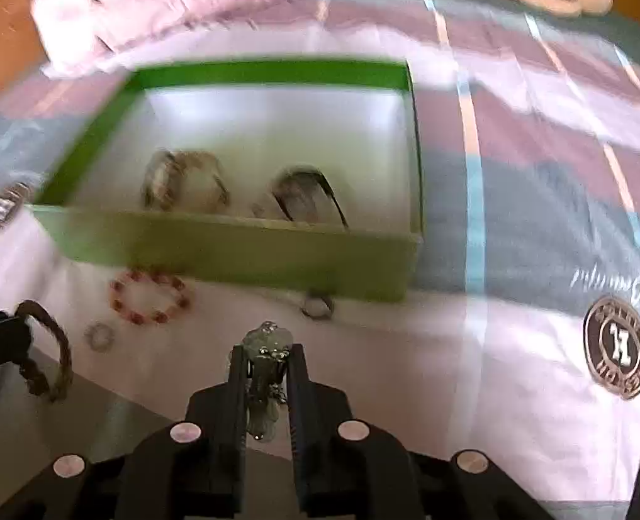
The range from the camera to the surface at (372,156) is 13 inches.
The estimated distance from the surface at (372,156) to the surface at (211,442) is 12 inches.
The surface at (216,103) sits 15 inches from the camera.
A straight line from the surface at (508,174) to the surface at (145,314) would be 13 inches long.
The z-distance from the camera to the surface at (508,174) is 13 inches.
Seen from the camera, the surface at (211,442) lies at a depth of 3 inches.
